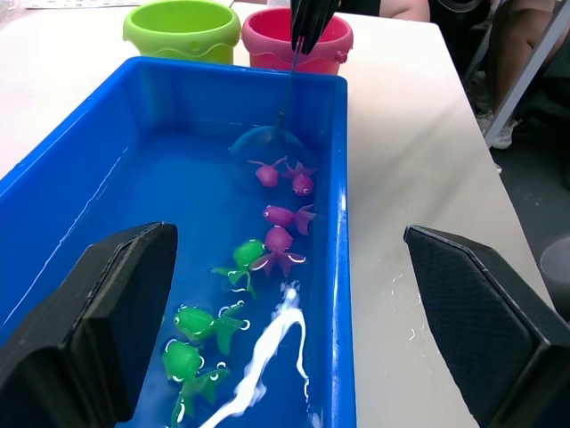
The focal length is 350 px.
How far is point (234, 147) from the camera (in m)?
0.32
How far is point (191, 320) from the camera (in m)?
0.19
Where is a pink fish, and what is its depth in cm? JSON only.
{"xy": [281, 218], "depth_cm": 24.6}
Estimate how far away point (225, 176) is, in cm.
28.8
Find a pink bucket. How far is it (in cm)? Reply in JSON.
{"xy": [276, 57], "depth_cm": 31.8}
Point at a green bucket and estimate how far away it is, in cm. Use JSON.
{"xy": [166, 35], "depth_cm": 31.7}
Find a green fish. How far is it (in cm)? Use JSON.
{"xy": [252, 250], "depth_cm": 22.2}
